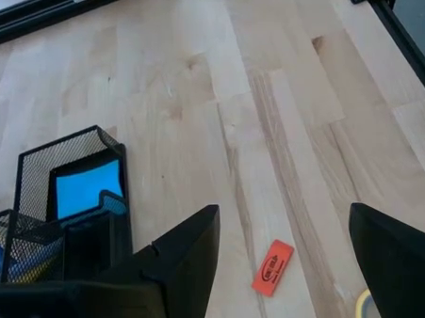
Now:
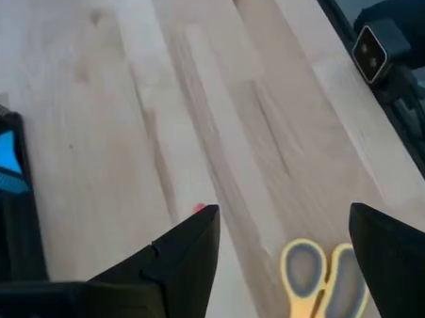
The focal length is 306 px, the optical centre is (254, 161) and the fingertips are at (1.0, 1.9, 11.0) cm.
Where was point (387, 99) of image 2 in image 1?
out of view
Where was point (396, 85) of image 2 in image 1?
out of view
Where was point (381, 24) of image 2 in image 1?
out of view
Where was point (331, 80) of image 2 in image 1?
[412, 126]
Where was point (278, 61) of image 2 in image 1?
[358, 106]
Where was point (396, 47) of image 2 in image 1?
out of view
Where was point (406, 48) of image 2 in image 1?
out of view
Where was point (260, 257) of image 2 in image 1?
[334, 299]
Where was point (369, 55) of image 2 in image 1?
out of view
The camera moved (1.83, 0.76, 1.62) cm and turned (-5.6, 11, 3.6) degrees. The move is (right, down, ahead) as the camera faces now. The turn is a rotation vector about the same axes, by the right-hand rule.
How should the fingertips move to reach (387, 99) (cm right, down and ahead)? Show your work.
Same point in image 1: out of view, so can't triangulate
Depth ≈ 30.2 cm
Right of the camera ≈ 13.3 cm
Down from the camera ≈ -6.1 cm
Offset = (right, down, depth) - fingertips = (13.3, -6.1, 30.2) - (1.0, 1.9, 11.0) = (12.3, -8.0, 19.2) cm
Between the fingers? no
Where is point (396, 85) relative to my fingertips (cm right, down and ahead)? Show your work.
Same point in image 1: out of view, so can't triangulate
Depth ≈ 28.6 cm
Right of the camera ≈ 13.4 cm
Down from the camera ≈ -7.2 cm
Offset = (right, down, depth) - fingertips = (13.4, -7.2, 28.6) - (1.0, 1.9, 11.0) = (12.4, -9.1, 17.6) cm
Between the fingers? no
